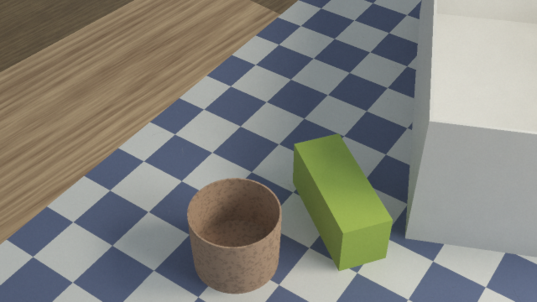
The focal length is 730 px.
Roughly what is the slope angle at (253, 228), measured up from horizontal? Approximately 1°.
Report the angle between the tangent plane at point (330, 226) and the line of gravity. Approximately 0°.
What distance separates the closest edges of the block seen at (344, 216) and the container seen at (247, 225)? Approximately 0.031 metres.
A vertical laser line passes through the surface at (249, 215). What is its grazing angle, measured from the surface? Approximately 2°.
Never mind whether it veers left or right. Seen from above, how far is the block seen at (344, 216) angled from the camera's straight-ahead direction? Approximately 19°.
